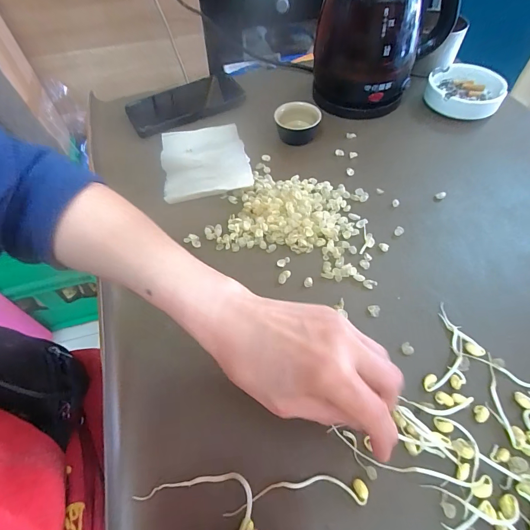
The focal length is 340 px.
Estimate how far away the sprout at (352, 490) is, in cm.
23.1
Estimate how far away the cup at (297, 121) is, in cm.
44.9
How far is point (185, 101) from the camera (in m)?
0.491
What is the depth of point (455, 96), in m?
0.462
